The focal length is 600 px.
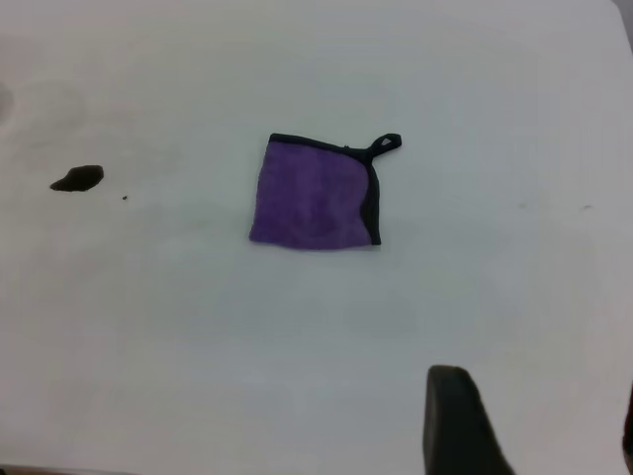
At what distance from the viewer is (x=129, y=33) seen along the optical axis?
0.68 metres

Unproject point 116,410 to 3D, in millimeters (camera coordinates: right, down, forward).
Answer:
(-151, 130, 471)

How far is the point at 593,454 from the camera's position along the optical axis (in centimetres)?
45.1

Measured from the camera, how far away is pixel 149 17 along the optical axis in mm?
692

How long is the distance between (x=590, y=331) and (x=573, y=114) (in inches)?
9.36

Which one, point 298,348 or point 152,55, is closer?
point 298,348

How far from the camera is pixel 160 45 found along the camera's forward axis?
670mm

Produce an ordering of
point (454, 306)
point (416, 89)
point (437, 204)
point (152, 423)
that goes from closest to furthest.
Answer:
1. point (152, 423)
2. point (454, 306)
3. point (437, 204)
4. point (416, 89)

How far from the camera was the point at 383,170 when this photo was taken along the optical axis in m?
0.58

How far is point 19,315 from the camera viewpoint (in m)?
0.51

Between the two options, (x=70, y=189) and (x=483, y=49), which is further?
(x=483, y=49)

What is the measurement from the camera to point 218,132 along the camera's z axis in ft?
2.00

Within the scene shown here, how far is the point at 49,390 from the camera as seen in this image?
47.9cm

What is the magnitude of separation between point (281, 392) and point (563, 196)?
1.045 ft

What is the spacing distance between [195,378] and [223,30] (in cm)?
40.1

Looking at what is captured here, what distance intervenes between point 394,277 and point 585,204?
0.20 m

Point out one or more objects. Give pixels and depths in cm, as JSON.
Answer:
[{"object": "stain", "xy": [76, 179], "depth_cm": 58.0}, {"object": "rag", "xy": [315, 193], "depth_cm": 56.6}]

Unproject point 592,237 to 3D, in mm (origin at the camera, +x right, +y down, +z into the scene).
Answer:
(253, -4, 544)
